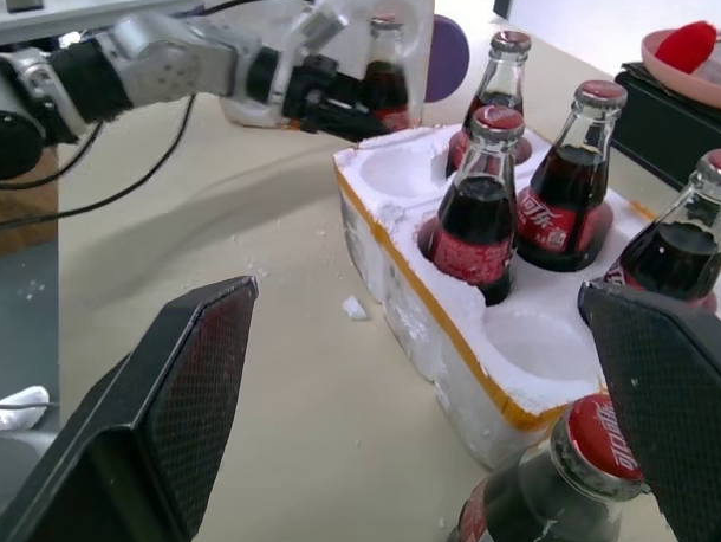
Query: Check which of pixel <634, 414> and pixel <161, 434> is farther from the camera.
Result: pixel <634, 414>
